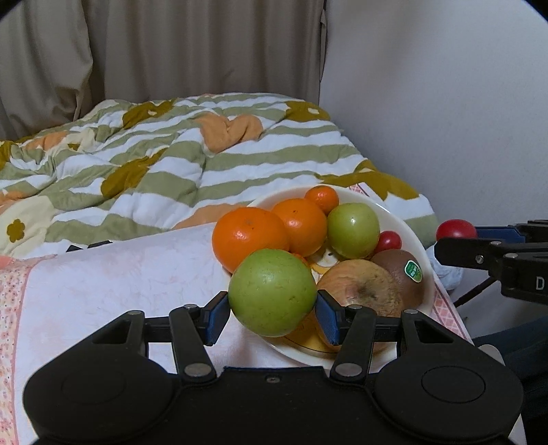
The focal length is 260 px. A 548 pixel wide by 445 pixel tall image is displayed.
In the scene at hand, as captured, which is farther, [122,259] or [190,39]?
[190,39]

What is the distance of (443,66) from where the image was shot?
47.8 centimetres

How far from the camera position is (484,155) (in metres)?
0.466

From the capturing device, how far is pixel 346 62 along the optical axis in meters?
0.870

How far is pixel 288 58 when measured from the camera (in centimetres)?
108.1

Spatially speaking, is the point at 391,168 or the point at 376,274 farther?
the point at 391,168

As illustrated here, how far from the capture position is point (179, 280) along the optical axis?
23.0 cm

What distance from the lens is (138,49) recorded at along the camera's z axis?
82.9cm

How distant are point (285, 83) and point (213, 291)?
132.2 centimetres

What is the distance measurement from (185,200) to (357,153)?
1.726ft

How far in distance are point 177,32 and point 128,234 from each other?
1022 mm

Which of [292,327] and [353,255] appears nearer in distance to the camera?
[292,327]

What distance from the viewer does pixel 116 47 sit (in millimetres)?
741

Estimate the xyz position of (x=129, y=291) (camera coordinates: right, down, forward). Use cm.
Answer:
(-13.9, 5.1, 21.5)

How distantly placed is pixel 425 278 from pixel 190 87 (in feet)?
4.278

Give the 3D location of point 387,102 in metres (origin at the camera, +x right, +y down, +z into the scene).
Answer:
(0.401, -0.484, 0.748)

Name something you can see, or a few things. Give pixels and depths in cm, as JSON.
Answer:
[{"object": "pale pink cloth", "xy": [113, 281], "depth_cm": 21.9}, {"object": "striped quilt", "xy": [171, 161], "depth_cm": 58.5}, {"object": "small red tomato", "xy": [389, 241], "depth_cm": 24.3}, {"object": "big orange", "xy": [248, 236], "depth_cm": 18.4}, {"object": "blotchy old apple", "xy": [363, 288], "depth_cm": 16.3}, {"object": "large green apple", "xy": [272, 293], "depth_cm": 12.8}]

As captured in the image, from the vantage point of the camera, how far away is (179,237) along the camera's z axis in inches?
10.75
